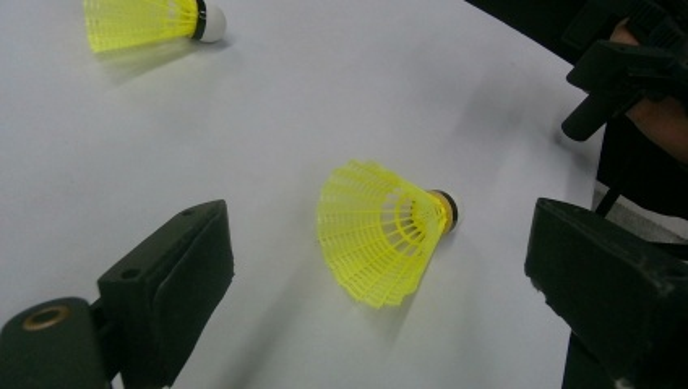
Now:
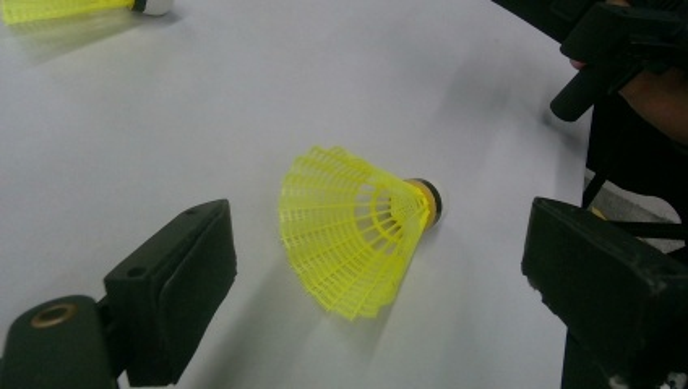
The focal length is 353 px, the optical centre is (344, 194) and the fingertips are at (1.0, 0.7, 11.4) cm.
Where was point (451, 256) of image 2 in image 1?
[465, 260]
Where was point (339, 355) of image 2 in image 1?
[366, 339]
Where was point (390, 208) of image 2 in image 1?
[411, 215]
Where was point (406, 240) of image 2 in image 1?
[426, 243]
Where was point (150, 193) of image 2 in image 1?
[206, 196]
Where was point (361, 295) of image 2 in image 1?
[385, 288]
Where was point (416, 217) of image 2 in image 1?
[435, 223]
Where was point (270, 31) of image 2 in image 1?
[306, 54]
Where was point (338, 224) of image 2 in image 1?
[366, 227]
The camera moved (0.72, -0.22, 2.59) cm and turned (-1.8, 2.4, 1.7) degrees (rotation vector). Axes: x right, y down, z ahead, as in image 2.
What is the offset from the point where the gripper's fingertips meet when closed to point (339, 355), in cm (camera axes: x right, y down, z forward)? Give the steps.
In image 1: (366, 339)
Lens distortion: small
With the camera's turn undone = (366, 339) rotated by (1.8, -2.4, -1.7) degrees = (355, 325)
Shift in y = 325 − 355 = -30 px
Pixels from centre = 325 − 194 = 131 px
Depth = (focal length × move down − pixels from centre × move ahead) / shift = (353 × (-0.22) − 131 × 2.59) / (-30) = (-77.66 − 339.29) / (-30) = -416.95 / (-30) = 13.9 cm
Right of the camera = (x − centre x) × depth / focal length = (339 − 344) × 13.9 / 353 = -0.2 cm
Down from the camera = (y − centre y) × depth / focal length = (355 − 194) × 13.9 / 353 = 6.3 cm
From the fingertips = (right, down, depth) − fingertips = (-0.2, 6.3, 13.9) − (1.0, 0.7, 11.4) = (-1.2, 5.6, 2.5) cm
Between the fingers? no
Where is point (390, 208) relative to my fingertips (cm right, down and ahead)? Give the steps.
In image 1: (411, 215)
Lens distortion: small
With the camera's turn undone = (411, 215) rotated by (1.8, -2.4, -1.7) degrees = (396, 202)
Shift in x = 396 − 390 = 6 px, too small to triangulate
Depth by eye ≈ 17.7 cm
Right of the camera = (x − centre x) × depth / focal length = (390 − 344) × 17.7 / 353 = 2.3 cm
Down from the camera = (y − centre y) × depth / focal length = (208 − 194) × 17.7 / 353 = 0.7 cm
From the fingertips = (right, down, depth) − fingertips = (2.3, 0.7, 17.7) − (1.0, 0.7, 11.4) = (1.3, 0.0, 6.3) cm
Between the fingers? no
